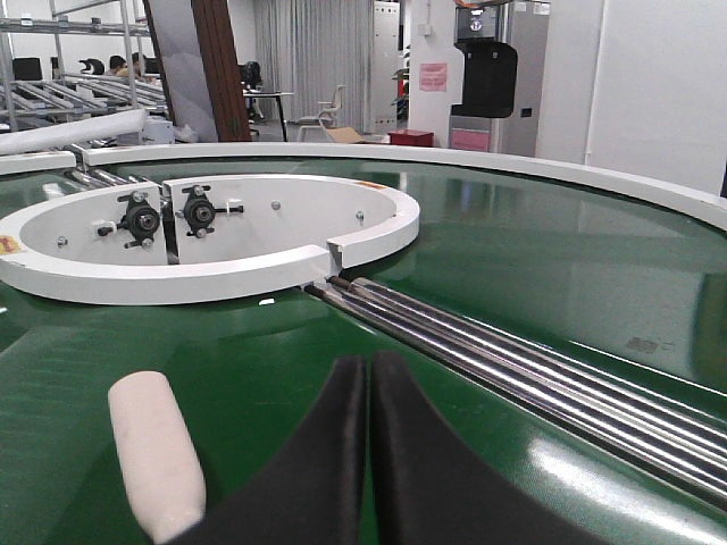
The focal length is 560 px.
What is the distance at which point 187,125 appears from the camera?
234.4cm

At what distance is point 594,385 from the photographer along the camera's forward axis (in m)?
0.49

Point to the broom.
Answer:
[155,466]

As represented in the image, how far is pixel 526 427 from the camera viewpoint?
43.0cm

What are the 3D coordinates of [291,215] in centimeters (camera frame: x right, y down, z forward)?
(-15.7, -7.9, 119.1)

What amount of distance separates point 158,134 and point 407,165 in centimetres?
99.5

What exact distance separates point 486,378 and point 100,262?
0.76 meters

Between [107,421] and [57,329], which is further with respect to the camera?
[57,329]

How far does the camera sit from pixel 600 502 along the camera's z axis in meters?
0.36

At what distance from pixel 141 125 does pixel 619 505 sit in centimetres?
193.3

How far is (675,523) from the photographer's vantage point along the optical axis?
1.110 ft

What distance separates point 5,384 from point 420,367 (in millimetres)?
362

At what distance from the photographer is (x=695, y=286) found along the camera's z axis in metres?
0.72

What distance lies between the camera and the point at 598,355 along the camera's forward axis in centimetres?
54.2

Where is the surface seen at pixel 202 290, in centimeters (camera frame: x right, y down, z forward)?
(-18.3, 4.3, 63.3)

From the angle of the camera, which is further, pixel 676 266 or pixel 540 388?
pixel 676 266

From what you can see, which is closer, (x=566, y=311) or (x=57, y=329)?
(x=57, y=329)

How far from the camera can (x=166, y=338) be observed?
1.849 ft
